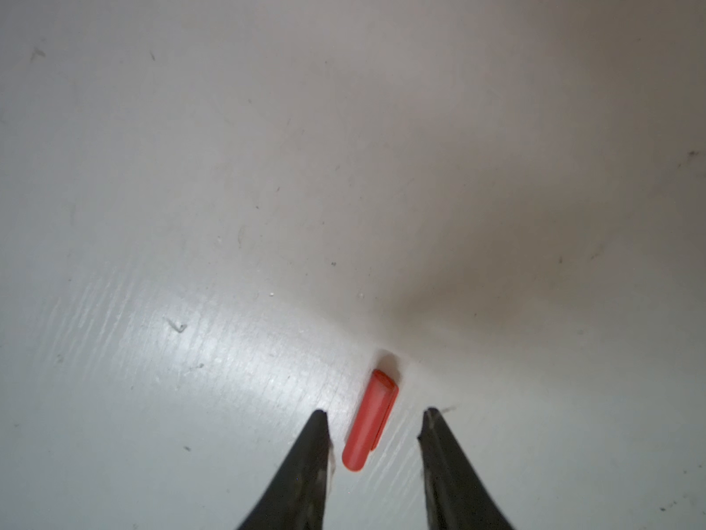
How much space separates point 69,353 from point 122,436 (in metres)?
0.041

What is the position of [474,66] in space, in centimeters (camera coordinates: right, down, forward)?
(4.8, -7.3, 11.1)

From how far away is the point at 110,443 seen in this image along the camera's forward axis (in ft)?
0.467

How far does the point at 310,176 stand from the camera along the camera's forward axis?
0.119 meters

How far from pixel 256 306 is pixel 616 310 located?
0.159 meters

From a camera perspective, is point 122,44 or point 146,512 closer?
point 122,44

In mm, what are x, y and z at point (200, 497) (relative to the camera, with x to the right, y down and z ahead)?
(-70, 101, 146)

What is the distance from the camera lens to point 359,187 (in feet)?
0.392

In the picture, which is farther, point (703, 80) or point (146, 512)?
point (146, 512)

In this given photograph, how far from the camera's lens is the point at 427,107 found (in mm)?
114

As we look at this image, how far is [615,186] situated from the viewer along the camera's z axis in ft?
0.382

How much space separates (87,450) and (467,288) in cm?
18.1

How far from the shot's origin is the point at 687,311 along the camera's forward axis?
0.124m

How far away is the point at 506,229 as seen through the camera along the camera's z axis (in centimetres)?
12.1

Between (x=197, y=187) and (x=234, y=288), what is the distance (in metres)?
0.040

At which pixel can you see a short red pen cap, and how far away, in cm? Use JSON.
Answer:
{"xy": [367, 426], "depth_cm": 12.9}

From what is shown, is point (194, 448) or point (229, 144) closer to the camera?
point (229, 144)

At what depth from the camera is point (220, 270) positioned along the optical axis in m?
0.127
